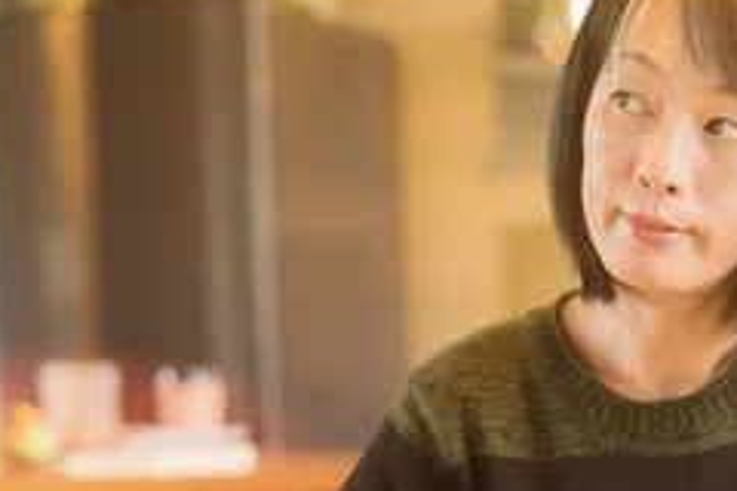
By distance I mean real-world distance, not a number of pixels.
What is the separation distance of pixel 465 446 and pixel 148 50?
4.00 m

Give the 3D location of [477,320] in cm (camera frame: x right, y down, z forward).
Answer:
(27, 19, 595)

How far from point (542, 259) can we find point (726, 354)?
4.34 metres

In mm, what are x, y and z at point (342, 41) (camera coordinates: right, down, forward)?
(-64, -495, 5757)

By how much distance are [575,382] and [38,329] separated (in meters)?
4.09

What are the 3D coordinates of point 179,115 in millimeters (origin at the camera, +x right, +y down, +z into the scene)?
(-434, -299, 5437)

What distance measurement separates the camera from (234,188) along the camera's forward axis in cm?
539

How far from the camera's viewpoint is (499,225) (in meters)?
5.95

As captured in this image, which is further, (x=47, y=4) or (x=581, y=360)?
(x=47, y=4)

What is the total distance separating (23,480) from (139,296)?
2.23m

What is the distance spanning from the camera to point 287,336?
5.47m

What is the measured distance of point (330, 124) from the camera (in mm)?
5690

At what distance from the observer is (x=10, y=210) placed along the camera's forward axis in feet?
18.3

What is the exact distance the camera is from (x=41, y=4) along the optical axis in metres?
5.66

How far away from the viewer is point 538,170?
5.94 meters

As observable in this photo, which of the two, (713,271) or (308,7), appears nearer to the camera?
(713,271)

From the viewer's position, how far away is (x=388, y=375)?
595 centimetres

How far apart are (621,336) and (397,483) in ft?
0.58

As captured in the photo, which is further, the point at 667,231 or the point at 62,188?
the point at 62,188

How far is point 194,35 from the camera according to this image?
544 cm

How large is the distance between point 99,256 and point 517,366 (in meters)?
3.98
